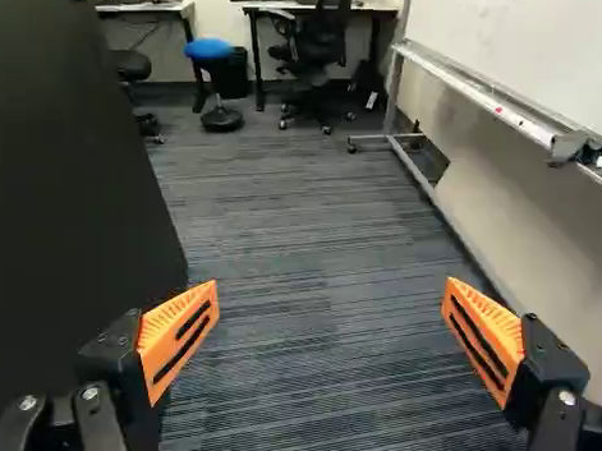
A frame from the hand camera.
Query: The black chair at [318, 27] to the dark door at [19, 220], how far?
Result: 2.12 metres
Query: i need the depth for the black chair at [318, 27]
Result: 2.03 metres
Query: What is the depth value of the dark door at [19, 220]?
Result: 0.48 metres
